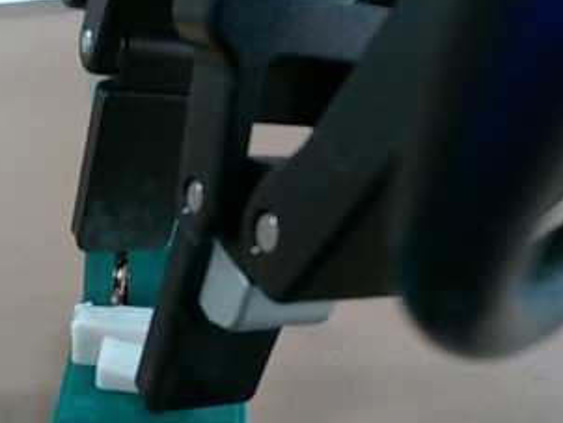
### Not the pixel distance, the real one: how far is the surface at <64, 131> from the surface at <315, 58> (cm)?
~26.6 cm.

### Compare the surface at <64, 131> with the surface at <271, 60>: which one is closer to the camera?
The surface at <271, 60>.

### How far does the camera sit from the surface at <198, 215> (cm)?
~11.4 cm.

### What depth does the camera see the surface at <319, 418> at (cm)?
~19.4 cm.

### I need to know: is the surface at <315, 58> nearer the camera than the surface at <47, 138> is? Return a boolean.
True

